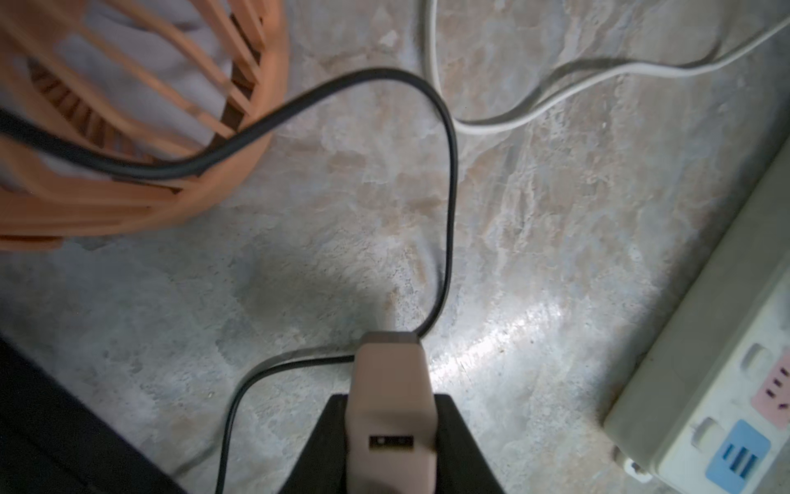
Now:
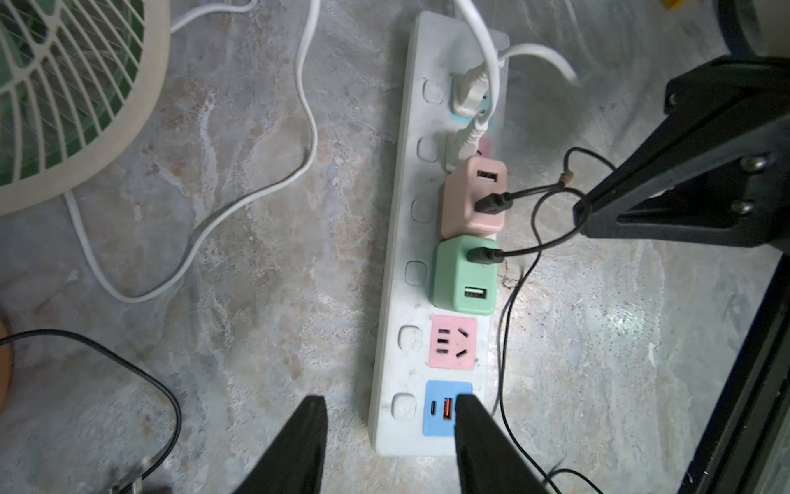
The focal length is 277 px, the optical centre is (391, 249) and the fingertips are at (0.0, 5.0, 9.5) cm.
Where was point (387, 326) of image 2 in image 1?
[741, 336]
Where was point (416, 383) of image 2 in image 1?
[730, 415]
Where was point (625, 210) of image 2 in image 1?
out of view
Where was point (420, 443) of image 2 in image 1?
[697, 484]
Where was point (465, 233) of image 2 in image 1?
out of view
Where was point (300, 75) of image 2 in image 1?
out of view
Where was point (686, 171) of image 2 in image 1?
out of view
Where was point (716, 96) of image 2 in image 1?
out of view
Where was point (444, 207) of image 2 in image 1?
out of view
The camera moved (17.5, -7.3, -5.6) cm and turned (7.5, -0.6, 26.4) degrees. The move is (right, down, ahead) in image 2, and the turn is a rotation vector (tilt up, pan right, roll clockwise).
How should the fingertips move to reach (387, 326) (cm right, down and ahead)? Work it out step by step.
Same point in image 1: (741, 336)
Lens distortion: small
Corrected for the turn = (741, 336) rotated by (-7.5, 0.6, -26.4) degrees = (763, 204)
Disparity in x = 763 − 387 = 376 px
Pixels from centre = 763 − 391 = 372 px
Depth = (focal length × move right − pixels from centre × move ahead) ÷ disparity = (277 × 17.5 − 372 × (-5.6)) ÷ 376 = (4847.5 − (-2083.2)) ÷ 376 = 6930.7 ÷ 376 = 18.4 cm
Right of the camera ≈ -0.2 cm
Down from the camera ≈ 4.8 cm
Offset = (right, down, depth) − fingertips = (-0.2, 4.8, 18.4) − (0.0, 5.0, 9.5) = (-0.2, -0.2, 8.9) cm
Between the fingers? no
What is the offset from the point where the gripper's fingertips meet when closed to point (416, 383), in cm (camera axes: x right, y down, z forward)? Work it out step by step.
Same point in image 1: (730, 415)
Lens distortion: small
Corrected for the turn = (730, 415) rotated by (-7.5, 0.6, -26.4) degrees = (805, 282)
Disparity in x = 805 − 416 = 389 px
Pixels from centre = 805 − 391 = 414 px
Depth = (focal length × move right − pixels from centre × move ahead) ÷ disparity = (277 × 17.5 − 414 × (-5.6)) ÷ 389 = (4847.5 − (-2318.4)) ÷ 389 = 7165.9 ÷ 389 = 18.4 cm
Right of the camera ≈ 1.7 cm
Down from the camera ≈ 8.3 cm
Offset = (right, down, depth) − fingertips = (1.7, 8.3, 18.4) − (0.0, 5.0, 9.5) = (1.7, 3.3, 8.9) cm
Between the fingers? no
